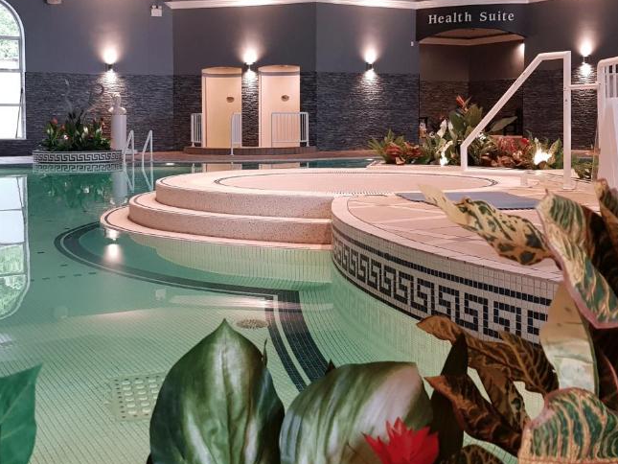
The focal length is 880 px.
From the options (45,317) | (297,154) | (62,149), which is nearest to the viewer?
(45,317)

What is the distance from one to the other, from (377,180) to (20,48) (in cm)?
1132

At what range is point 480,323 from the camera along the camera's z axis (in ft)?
12.0

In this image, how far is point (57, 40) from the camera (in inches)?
724

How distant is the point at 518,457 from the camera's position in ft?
1.50

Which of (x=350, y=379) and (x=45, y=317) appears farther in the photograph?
(x=45, y=317)

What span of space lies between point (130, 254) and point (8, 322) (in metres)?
2.04

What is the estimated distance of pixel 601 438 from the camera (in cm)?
50

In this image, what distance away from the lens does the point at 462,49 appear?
26218mm

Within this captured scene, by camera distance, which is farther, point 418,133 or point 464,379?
point 418,133

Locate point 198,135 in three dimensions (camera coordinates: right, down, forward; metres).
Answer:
(-2.53, -2.22, 19.98)

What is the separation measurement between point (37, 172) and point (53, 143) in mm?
1676

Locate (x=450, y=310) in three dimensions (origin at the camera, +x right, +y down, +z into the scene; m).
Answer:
(0.59, 0.33, 3.76)

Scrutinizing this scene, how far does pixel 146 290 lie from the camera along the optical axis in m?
4.60

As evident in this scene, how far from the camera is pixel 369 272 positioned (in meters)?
4.59

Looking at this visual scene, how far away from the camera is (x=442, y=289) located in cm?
383

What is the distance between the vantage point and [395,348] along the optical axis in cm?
364

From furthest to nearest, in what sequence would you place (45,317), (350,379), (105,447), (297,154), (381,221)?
(297,154)
(381,221)
(45,317)
(105,447)
(350,379)

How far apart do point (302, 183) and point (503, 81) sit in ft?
54.8

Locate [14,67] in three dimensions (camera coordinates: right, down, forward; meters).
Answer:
(-6.29, -3.52, 18.27)

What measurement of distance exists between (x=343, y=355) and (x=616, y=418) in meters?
3.01

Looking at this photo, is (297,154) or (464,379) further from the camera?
(297,154)

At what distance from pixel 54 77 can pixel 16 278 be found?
14608 millimetres
